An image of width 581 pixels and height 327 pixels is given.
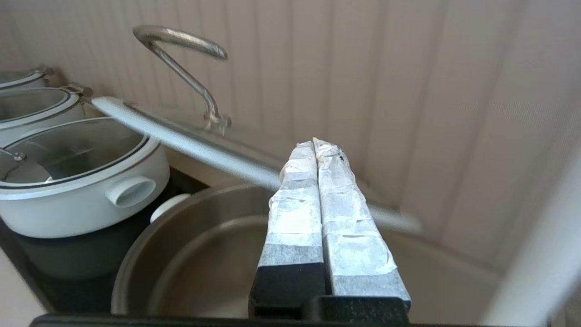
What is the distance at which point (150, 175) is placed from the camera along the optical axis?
598 millimetres

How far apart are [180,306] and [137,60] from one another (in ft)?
2.092

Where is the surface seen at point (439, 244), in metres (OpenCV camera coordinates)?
(0.241, 0.130, 0.477)

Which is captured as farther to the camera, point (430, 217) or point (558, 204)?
point (430, 217)

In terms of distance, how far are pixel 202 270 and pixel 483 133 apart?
447mm

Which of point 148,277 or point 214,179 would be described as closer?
point 148,277

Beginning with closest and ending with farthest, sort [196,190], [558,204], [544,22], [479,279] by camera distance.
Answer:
[544,22], [558,204], [479,279], [196,190]

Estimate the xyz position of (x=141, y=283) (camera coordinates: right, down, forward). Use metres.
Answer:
(-0.191, 0.151, 0.370)

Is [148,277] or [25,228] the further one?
[25,228]

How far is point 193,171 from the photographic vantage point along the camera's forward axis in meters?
0.718

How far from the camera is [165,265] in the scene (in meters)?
0.427

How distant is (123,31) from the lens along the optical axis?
0.739m

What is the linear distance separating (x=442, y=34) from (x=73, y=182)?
0.609 m

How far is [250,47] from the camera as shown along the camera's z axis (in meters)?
0.534

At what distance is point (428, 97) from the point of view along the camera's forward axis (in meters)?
0.392

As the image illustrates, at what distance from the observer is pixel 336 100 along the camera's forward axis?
47.4 centimetres

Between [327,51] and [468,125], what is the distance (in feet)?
0.737

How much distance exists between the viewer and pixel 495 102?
35.2cm

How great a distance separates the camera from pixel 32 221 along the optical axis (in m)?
0.507

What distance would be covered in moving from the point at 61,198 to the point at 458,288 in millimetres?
661

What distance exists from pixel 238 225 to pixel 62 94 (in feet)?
2.480

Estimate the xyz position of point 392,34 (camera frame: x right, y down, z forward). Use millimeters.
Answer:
(134, -173, 386)

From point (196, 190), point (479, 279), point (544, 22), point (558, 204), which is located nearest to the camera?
point (544, 22)
